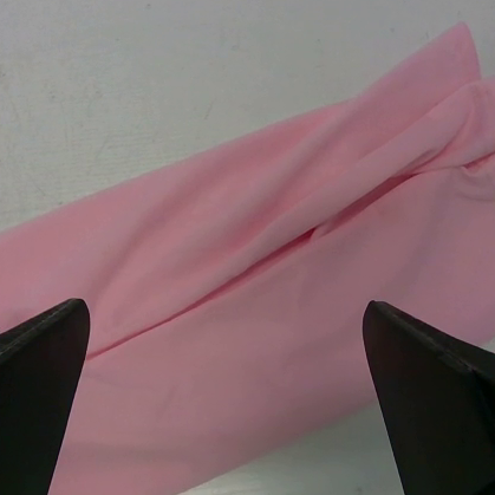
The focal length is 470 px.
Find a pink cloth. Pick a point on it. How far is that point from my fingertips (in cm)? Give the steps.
Where the fingertips would meet: at (216, 304), depth ≈ 14.9 cm
Pink cloth: at (323, 259), depth ≈ 32.7 cm
Forward = object depth - fingertip depth = 32.7 - 14.9 = 17.8 cm
Right of the fingertips ≈ 7.1 cm
Down from the fingertips ≈ -0.9 cm
Straight-line distance = √(forward² + right² + down²) = √(17.8² + 7.1² + (-0.9)²) = 19.2 cm
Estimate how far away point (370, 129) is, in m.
0.339
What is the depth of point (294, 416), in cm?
31.1
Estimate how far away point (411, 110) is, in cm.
34.3
